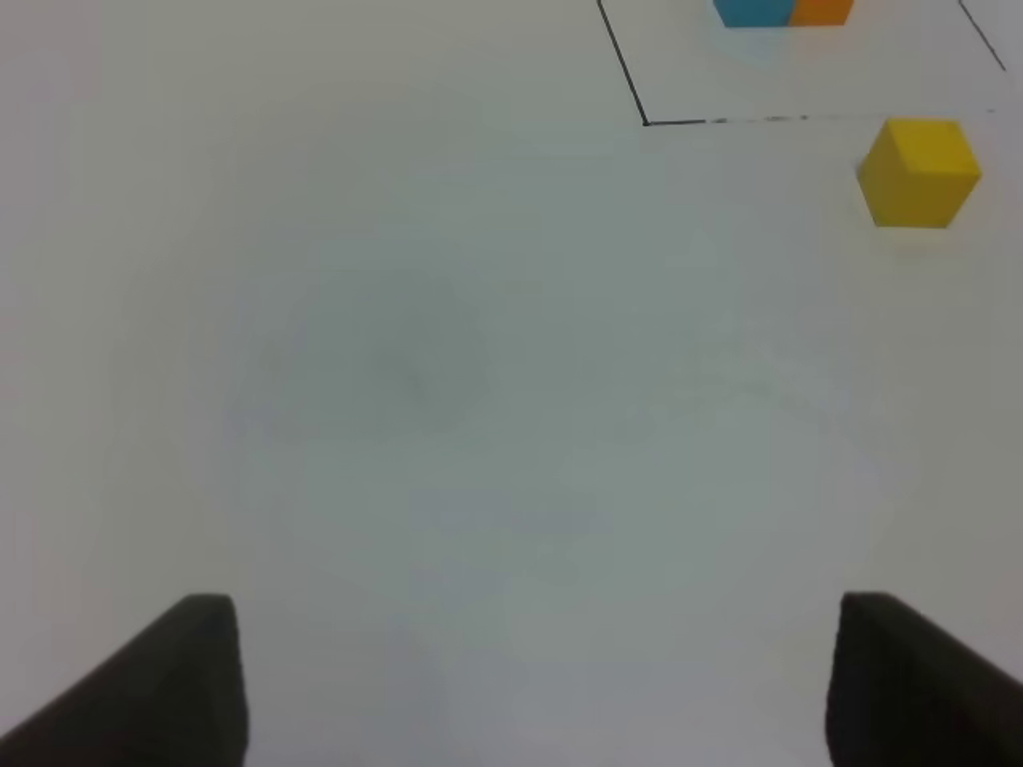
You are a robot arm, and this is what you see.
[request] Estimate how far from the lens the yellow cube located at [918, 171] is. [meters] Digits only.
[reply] 0.477
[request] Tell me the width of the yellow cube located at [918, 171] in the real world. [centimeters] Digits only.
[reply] 5.9
